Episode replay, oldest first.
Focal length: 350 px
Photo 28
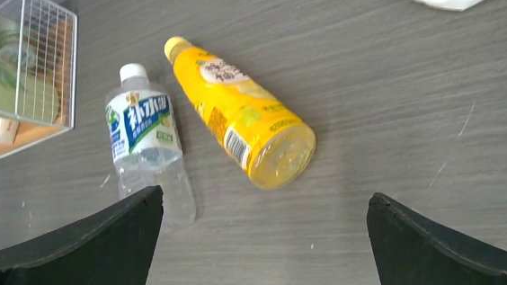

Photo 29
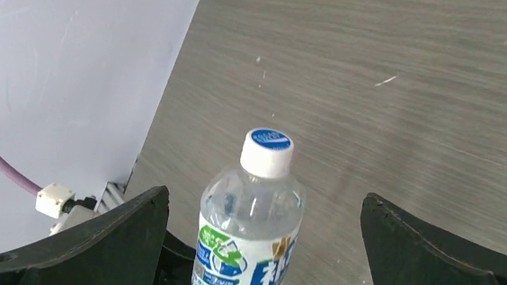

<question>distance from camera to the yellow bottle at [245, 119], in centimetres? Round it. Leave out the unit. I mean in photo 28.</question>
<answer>29</answer>
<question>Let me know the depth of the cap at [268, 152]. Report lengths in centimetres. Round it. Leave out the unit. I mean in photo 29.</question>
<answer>20</answer>
